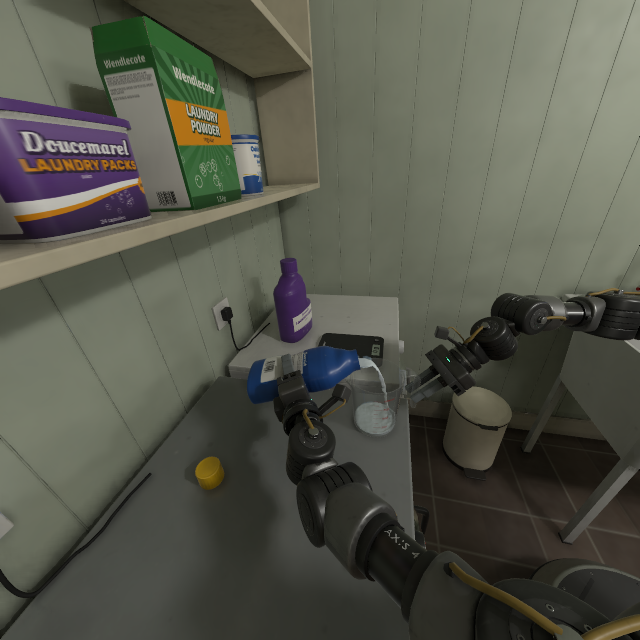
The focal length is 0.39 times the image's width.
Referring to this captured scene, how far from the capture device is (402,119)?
3.409ft

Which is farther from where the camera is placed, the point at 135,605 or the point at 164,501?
the point at 164,501

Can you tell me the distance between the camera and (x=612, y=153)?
95.0cm

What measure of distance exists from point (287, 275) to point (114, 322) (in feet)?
1.653

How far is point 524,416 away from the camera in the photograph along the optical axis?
153.9 cm

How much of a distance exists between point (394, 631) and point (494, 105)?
4.631 feet

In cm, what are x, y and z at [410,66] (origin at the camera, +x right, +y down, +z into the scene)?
(31.9, -89.4, 96.3)

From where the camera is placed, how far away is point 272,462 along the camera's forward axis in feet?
1.939

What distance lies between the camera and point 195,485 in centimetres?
55.8

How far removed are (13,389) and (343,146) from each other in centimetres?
122.3

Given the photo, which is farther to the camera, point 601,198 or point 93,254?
point 601,198

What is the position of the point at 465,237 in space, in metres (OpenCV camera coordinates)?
(0.631, -0.358, 1.184)

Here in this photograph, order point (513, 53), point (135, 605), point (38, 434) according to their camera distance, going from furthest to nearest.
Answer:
point (513, 53), point (38, 434), point (135, 605)

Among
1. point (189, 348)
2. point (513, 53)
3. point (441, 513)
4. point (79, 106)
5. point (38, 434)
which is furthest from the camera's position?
point (441, 513)

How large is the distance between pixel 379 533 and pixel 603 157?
1400 mm

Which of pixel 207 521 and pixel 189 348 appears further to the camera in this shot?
pixel 189 348

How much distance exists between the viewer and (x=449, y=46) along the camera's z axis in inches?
36.09

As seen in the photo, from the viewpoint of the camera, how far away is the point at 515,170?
1.034m

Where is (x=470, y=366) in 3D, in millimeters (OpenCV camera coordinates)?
(320, 99, 581)

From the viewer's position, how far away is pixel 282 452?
0.611 m

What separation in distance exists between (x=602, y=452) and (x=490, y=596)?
1906 mm

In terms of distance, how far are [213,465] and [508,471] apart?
1.508 meters

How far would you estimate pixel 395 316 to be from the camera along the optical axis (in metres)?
1.120
